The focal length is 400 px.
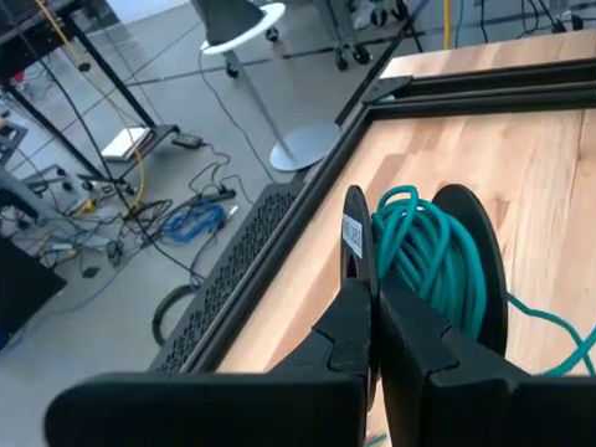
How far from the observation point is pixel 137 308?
1.777 meters

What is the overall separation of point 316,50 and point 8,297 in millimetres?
2359

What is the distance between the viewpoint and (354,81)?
2.310 metres

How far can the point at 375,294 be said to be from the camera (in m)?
0.092

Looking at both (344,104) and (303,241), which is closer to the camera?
(303,241)

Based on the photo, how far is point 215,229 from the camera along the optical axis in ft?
6.263

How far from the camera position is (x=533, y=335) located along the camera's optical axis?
0.937 feet

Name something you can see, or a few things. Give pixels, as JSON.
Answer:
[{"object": "teal-green wire", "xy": [425, 253]}]

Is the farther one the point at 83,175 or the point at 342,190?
the point at 83,175

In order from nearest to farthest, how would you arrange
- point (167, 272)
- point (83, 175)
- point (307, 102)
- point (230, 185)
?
1. point (167, 272)
2. point (230, 185)
3. point (307, 102)
4. point (83, 175)

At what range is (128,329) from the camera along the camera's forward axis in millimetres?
1705

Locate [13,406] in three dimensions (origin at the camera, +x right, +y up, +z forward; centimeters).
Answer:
(-113.4, -73.3, 170.0)

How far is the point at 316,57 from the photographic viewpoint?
277.7 centimetres

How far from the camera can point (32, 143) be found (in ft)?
12.182

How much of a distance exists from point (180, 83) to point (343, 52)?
1.781m

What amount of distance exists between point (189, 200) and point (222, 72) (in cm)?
166.1

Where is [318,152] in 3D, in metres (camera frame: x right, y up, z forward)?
(0.102, 0.342, 1.936)

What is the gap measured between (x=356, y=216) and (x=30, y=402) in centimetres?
201.3
